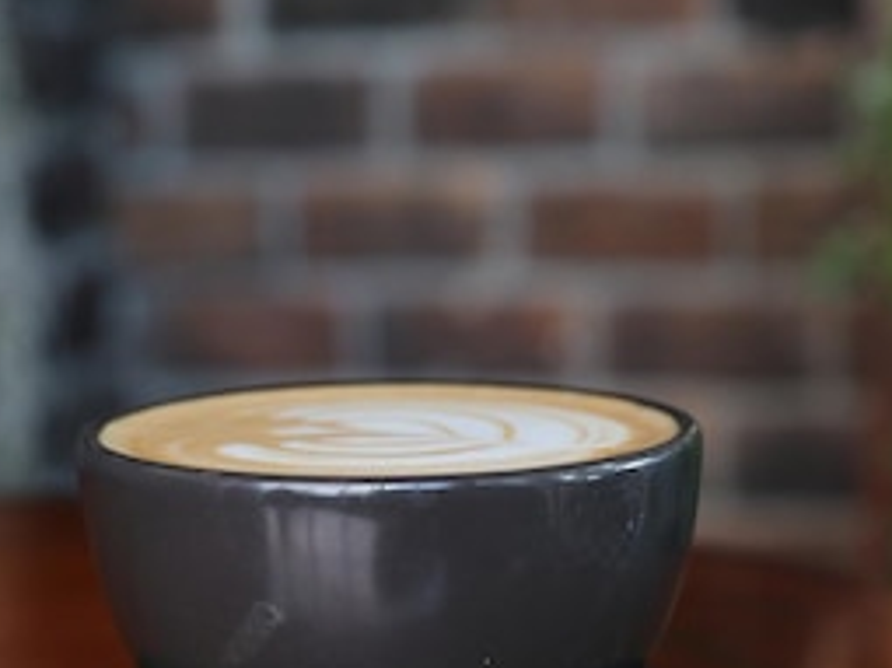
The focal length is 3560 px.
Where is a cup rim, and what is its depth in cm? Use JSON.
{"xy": [400, 477], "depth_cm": 63.9}
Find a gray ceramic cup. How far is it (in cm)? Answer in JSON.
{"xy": [393, 578], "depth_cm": 64.2}
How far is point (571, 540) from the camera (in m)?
0.647
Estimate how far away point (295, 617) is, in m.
0.647
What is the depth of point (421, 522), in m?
0.639
